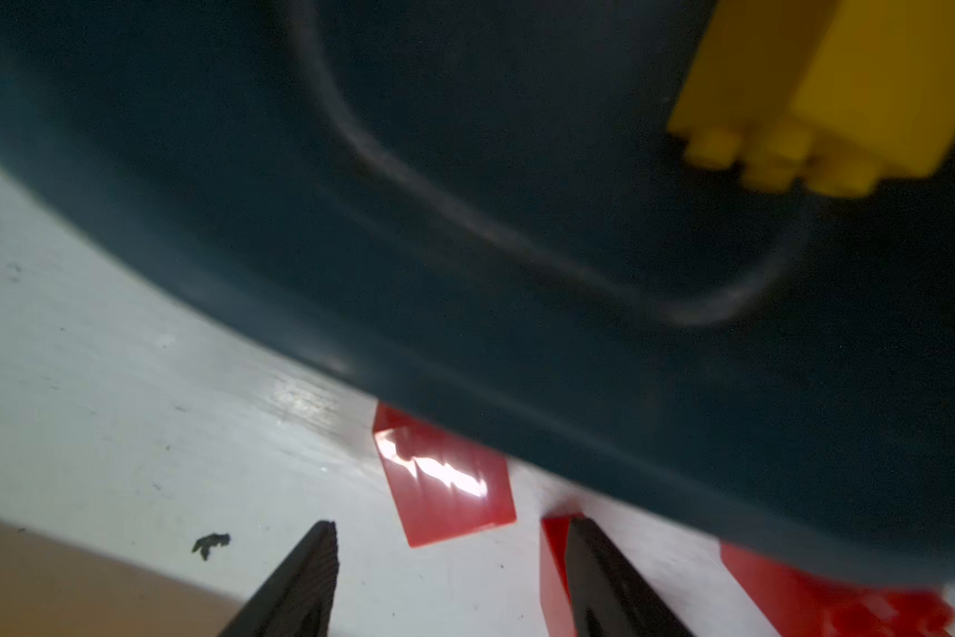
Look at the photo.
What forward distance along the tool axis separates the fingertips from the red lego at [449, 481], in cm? 0.8 centimetres
